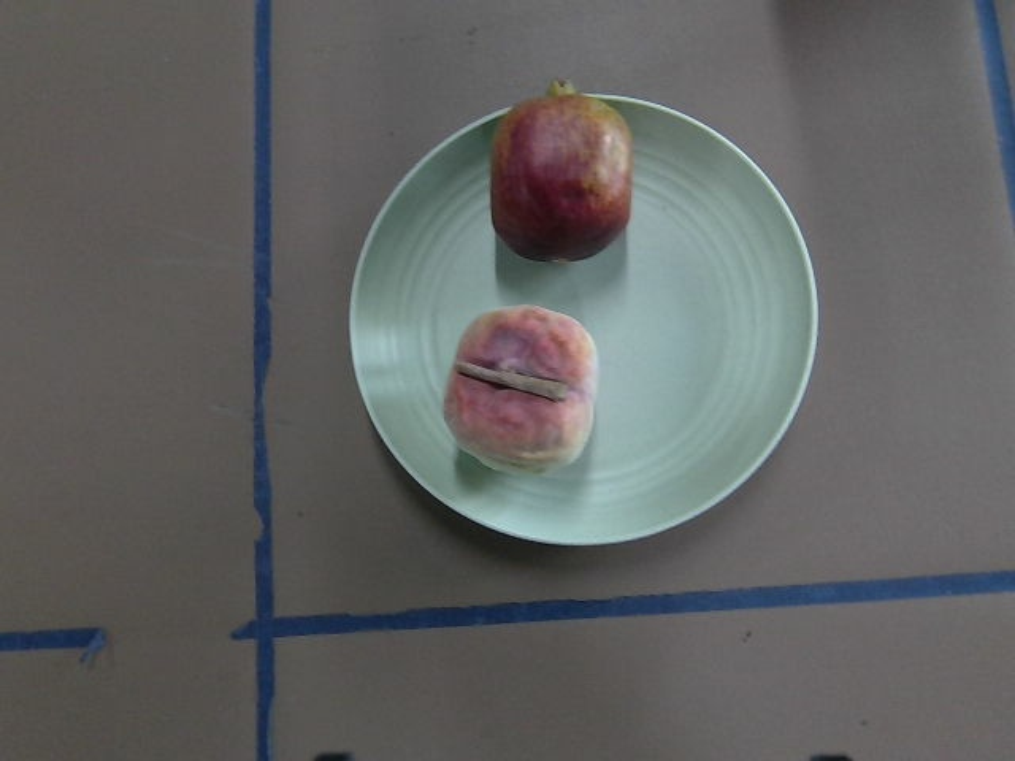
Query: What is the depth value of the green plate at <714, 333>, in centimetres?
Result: Its depth is about 37.4cm.
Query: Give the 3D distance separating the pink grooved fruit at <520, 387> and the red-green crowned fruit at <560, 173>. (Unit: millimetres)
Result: Estimated: 97mm.
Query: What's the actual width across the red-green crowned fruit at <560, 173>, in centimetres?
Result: My estimate is 6.6cm.
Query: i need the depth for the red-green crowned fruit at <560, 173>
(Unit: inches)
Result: Approximately 12.8in.
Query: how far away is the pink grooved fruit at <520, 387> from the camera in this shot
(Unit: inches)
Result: 12.4in, roughly.
